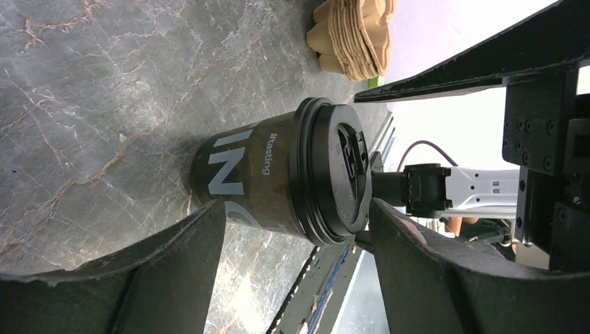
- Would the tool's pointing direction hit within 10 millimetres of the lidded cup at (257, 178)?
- Nope
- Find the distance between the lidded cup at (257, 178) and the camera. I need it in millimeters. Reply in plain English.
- It's about 163 millimetres away.
